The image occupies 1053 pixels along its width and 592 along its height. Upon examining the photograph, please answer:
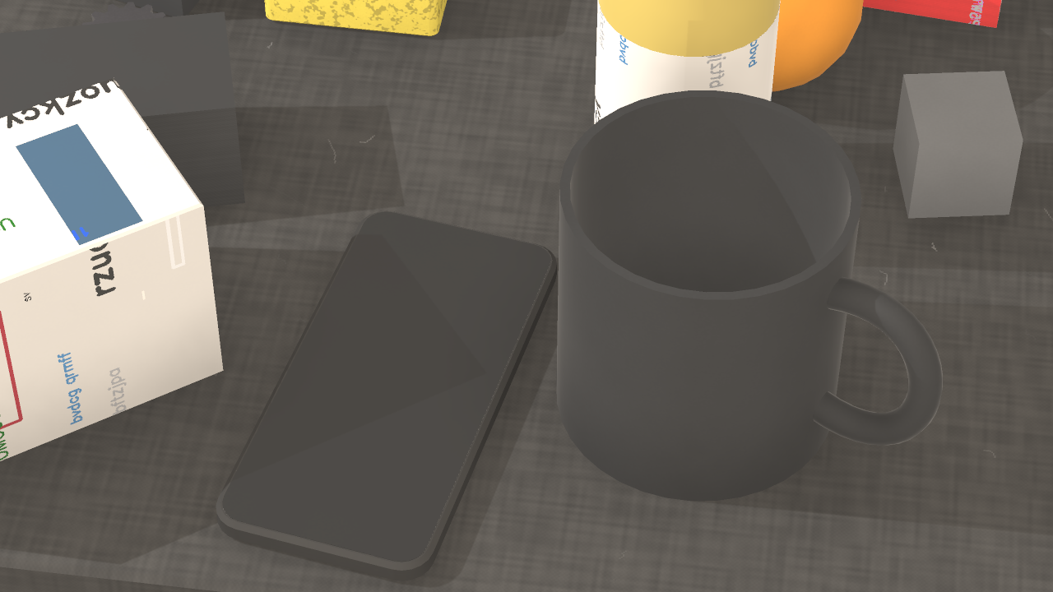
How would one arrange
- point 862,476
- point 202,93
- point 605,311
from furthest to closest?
1. point 202,93
2. point 862,476
3. point 605,311

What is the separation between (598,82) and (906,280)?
12.2 cm

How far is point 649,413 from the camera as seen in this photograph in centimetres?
78.1

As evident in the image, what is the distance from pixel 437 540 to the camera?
78.6cm

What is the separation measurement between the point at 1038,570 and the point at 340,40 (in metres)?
0.324

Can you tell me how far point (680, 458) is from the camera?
792mm

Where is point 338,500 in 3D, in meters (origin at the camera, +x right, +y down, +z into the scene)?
(-0.056, 0.061, 0.794)

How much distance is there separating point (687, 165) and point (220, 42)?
0.171 meters

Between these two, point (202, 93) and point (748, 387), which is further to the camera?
point (202, 93)

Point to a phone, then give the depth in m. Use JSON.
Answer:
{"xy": [389, 396], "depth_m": 0.823}

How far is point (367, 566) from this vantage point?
781 millimetres

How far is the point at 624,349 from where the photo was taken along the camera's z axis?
30.20 inches

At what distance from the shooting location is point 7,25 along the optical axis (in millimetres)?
957

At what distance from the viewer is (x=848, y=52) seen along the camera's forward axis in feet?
3.111

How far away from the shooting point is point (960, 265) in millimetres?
875

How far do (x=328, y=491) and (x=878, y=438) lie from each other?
16.5 cm

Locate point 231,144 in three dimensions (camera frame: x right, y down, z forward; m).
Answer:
(-0.097, -0.050, 0.874)

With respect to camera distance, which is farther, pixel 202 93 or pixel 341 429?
pixel 202 93
